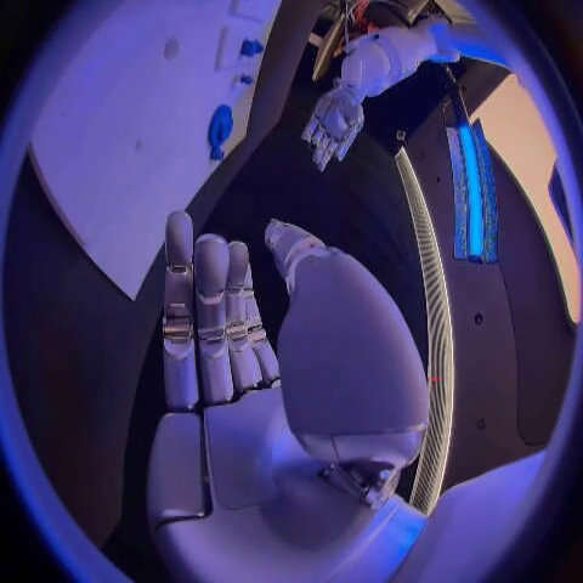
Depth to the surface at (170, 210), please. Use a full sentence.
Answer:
In this image, the depth of the surface at (170, 210) is roughly 0.201 metres.
